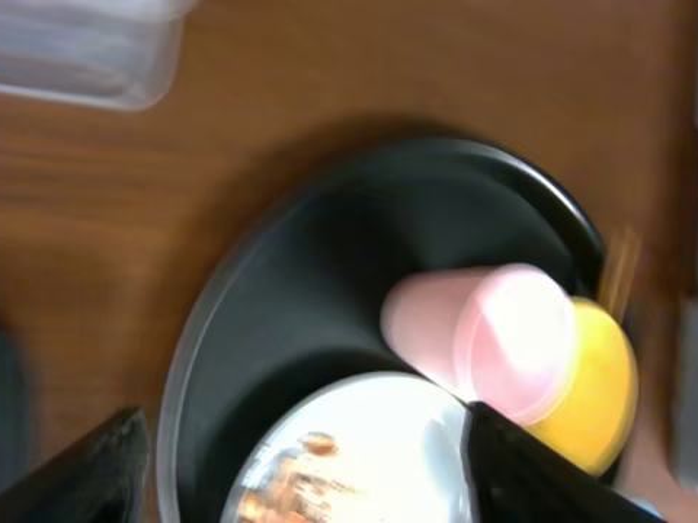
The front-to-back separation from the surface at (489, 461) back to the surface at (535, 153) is 11.2 inches.
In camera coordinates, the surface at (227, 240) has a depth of 10.3 inches.
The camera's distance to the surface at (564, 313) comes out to 10.1 inches.
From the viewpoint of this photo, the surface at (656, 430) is 17.4 inches away.
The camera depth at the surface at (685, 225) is 18.0 inches.
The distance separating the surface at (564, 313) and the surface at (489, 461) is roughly 7.6 inches.
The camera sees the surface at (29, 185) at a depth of 8.5 inches.
